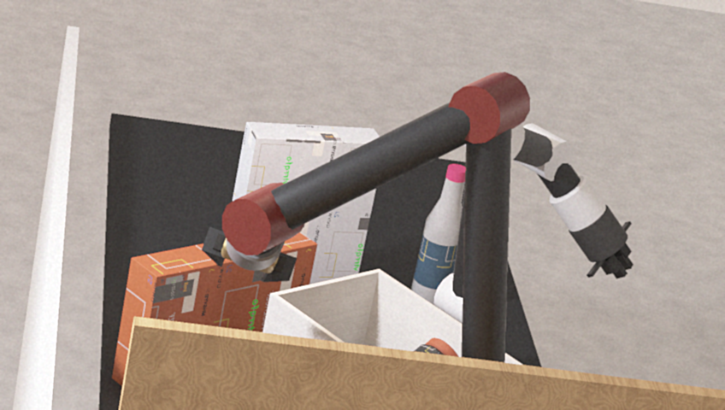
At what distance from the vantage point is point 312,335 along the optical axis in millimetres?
3048

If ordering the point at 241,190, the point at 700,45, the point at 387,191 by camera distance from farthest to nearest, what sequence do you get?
the point at 700,45 → the point at 387,191 → the point at 241,190

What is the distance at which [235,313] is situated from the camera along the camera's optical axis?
3.183m

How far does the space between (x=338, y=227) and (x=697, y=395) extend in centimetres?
94.2

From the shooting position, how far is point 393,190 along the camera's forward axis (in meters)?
3.924

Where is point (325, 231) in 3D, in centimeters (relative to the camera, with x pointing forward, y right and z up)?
(339.6, -5.5, -3.8)

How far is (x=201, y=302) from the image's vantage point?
3128 millimetres

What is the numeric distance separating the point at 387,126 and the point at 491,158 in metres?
3.753

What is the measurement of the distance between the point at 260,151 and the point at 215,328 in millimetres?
831

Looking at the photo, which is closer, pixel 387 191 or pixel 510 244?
pixel 387 191

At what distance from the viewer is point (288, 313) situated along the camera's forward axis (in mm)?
3078

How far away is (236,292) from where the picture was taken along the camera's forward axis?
10.386 ft

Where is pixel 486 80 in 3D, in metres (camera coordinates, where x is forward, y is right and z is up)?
(2.667, 0.143, 0.144)

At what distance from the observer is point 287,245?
3210mm

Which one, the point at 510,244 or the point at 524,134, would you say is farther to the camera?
the point at 510,244

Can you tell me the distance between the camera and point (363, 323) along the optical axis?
325.1 cm

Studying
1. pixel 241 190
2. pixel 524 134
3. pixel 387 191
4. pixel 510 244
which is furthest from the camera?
pixel 510 244

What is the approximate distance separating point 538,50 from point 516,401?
4751mm

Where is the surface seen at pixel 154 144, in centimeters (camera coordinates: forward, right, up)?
(391.2, -35.3, 10.2)

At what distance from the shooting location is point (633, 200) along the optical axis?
20.586 ft

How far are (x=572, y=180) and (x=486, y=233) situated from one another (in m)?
0.789

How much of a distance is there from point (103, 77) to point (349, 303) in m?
3.272
